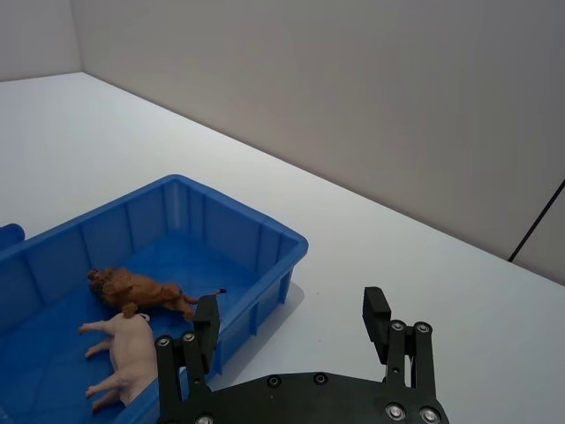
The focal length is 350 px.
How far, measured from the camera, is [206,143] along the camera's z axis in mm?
615

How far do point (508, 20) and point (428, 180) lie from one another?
19.9 cm

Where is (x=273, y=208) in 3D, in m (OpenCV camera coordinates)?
(-0.010, -0.005, 0.482)

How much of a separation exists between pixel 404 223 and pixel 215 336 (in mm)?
399

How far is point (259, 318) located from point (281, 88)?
378 millimetres

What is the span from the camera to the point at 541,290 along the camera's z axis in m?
0.414

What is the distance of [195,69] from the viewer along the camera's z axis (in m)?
0.633

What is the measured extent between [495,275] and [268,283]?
1.034ft

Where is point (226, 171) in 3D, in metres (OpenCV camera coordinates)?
(-0.085, -0.064, 0.546)

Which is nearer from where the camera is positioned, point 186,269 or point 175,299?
point 175,299

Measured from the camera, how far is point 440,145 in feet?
1.478

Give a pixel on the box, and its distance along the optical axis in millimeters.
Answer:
(239, 216), 351 millimeters

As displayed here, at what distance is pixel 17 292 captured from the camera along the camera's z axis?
27.5cm

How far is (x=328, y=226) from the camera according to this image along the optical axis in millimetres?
465

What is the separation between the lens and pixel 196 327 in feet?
0.503

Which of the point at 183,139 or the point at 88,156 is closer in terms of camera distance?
the point at 88,156

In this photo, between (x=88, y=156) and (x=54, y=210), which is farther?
(x=88, y=156)

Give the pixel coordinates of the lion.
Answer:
(137,288)

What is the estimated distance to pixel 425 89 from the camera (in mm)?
434
